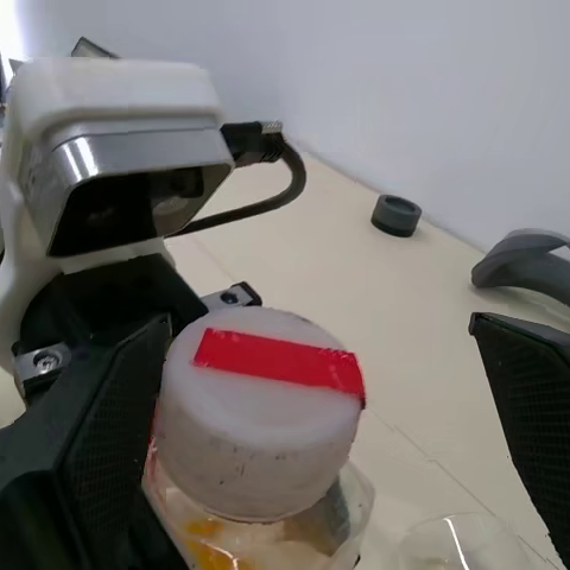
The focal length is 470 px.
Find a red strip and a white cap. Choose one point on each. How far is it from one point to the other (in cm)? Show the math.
Red strip: at (239, 353), depth ≈ 9.8 cm
White cap: at (252, 445), depth ≈ 8.4 cm
Offset in the image plane ≈ 1.5 cm
Depth offset = 9.8 - 8.4 = 1.4 cm
Straight-line distance = sqrt(offset in the image plane^2 + depth offset^2) = sqrt(1.5^2 + 1.4^2) = 2.1 cm
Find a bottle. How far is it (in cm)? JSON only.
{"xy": [252, 486], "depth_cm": 8.7}
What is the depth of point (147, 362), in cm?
8.8
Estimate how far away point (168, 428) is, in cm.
9.3
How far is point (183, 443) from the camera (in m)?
0.090
